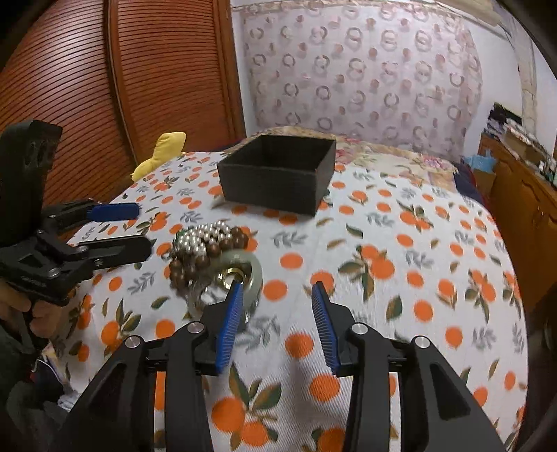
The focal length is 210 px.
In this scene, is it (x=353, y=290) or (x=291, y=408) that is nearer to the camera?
(x=291, y=408)

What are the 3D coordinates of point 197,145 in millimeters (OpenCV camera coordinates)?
(-442, -495, 1064)

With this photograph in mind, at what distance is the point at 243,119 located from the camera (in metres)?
2.065

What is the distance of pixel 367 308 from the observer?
0.158m

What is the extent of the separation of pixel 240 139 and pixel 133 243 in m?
1.401

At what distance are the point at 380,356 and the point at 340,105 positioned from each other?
213.2 centimetres

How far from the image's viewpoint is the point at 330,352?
0.243 ft

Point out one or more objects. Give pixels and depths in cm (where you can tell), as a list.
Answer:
- pale green bangle (256, 269)
- bed (418, 243): 20.3 cm
- brown bead string (195, 264)
- wooden louvred door (87, 87)

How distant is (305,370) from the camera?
127 millimetres

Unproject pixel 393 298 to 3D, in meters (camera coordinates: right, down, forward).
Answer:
(0.101, 0.055, 0.161)

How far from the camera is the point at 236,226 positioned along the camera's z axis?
0.233 m

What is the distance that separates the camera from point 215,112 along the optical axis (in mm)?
1099

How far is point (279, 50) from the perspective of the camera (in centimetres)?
151.1

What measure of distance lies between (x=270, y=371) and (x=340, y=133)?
215.3cm

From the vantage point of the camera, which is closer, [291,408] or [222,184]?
[291,408]

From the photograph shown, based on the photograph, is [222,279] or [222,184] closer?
[222,279]

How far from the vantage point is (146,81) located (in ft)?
2.046

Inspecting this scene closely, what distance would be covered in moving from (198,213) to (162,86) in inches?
35.40
